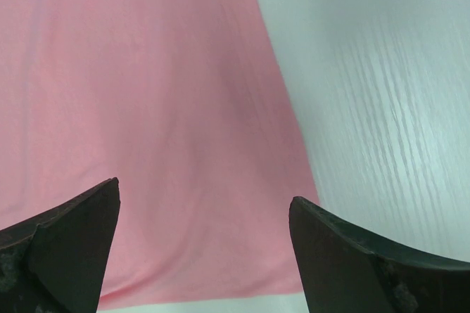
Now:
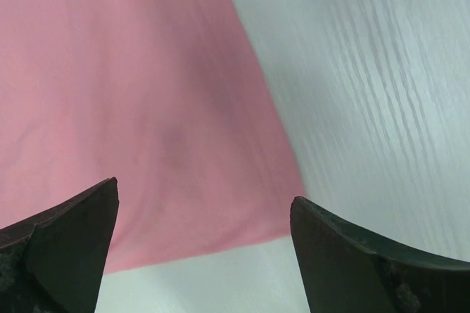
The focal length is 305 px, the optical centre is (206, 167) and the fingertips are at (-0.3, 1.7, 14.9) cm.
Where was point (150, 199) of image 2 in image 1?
[191, 243]
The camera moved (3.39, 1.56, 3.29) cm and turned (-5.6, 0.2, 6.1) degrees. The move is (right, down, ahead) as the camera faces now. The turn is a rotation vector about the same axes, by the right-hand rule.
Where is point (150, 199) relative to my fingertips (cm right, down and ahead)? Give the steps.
Match in image 1: (191, 243)
Lens distortion: small
With the camera's turn undone = (191, 243) rotated by (5.6, -0.2, -6.1) degrees = (197, 213)
Parallax in x = 197 - 150 = 47 px
Pixels from centre = 197 - 206 = -9 px
Depth = (focal length × move right - pixels from centre × move ahead) / parallax = (305 × 3.39 - (-9) × 3.29) / 47 = (1033.95 - (-29.61)) / 47 = 1063.56 / 47 = 22.6 cm
Right of the camera = (x - centre x) × depth / focal length = (150 - 206) × 22.6 / 305 = -4.1 cm
Down from the camera = (y - centre y) × depth / focal length = (199 - 167) × 22.6 / 305 = 2.4 cm
Offset = (right, down, depth) - fingertips = (-4.1, 2.4, 22.6) - (-0.3, 1.7, 14.9) = (-3.8, 0.7, 7.7) cm
Between the fingers? no
